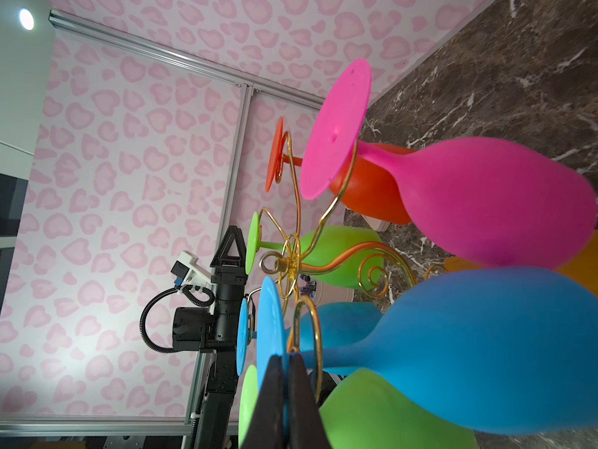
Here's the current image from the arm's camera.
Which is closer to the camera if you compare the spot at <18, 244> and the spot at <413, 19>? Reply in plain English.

Of the two, the spot at <18, 244> and the spot at <413, 19>, the one nearest the camera is the spot at <413, 19>.

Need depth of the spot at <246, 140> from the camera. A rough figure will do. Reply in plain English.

The spot at <246, 140> has a depth from the camera of 0.84 m.

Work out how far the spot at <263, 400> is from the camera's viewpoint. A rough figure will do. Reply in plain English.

The spot at <263, 400> lies at roughly 0.07 m from the camera.

